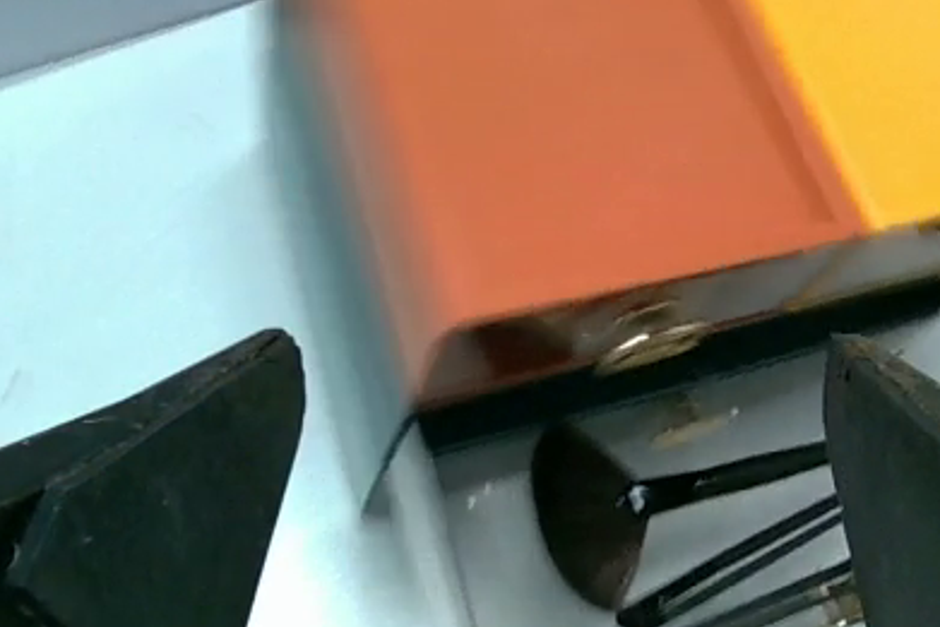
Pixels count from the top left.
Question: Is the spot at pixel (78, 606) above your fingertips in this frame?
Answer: No.

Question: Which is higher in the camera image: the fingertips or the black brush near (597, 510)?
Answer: The fingertips.

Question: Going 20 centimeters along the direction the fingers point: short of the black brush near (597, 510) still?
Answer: No.

